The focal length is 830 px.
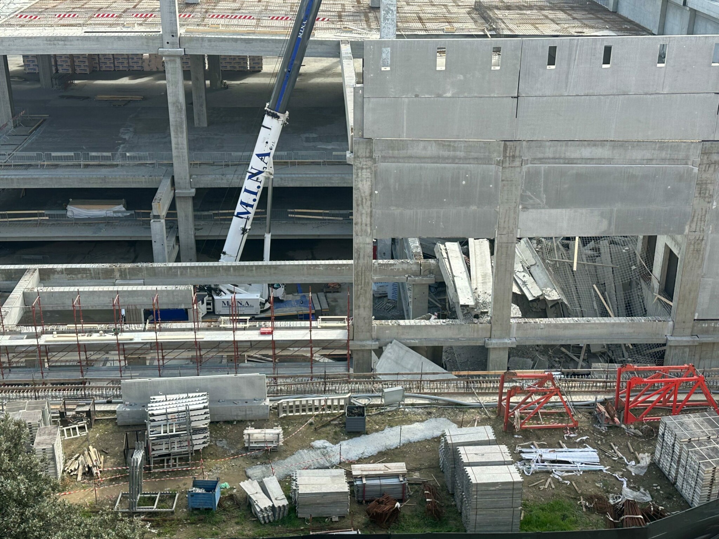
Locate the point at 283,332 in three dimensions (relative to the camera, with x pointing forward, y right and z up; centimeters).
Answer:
(3020, -276, -229)

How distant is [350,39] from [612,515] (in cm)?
2995

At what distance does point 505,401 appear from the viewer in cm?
2689

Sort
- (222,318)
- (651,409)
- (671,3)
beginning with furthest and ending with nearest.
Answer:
(671,3), (222,318), (651,409)

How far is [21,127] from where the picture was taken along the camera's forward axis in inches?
2103

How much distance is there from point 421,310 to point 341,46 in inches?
603

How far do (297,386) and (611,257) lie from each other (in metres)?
16.6

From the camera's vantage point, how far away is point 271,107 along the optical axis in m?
36.5

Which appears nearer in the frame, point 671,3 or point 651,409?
point 651,409

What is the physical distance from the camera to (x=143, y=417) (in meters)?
25.6

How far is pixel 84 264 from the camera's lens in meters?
42.2

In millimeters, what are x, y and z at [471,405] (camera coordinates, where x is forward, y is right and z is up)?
(26891, 3621, -4395)

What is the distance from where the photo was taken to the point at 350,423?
25359mm

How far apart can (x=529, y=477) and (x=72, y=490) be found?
1285cm

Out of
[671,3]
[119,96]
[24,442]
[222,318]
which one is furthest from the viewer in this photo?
[119,96]

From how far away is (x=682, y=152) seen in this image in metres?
27.3

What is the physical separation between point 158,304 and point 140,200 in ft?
65.4

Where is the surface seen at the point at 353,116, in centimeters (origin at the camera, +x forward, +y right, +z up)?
(2725, -20, 503)

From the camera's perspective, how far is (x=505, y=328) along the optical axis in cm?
3000

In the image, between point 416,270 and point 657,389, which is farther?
point 416,270

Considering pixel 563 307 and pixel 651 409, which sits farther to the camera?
pixel 563 307

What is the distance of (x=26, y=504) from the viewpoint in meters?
18.9

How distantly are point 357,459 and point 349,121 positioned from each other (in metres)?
12.9
